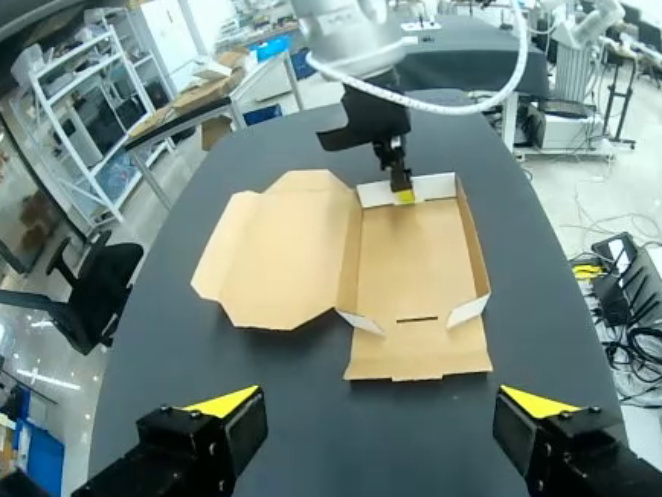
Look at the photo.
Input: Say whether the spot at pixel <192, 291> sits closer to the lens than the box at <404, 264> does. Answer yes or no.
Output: no
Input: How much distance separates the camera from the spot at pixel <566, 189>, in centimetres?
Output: 134.8
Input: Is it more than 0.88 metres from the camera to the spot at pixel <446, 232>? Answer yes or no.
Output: no
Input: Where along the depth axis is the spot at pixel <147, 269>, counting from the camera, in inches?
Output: 21.9
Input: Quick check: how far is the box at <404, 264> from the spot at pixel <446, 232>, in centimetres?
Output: 7.4
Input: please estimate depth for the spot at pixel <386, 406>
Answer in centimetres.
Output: 27.8
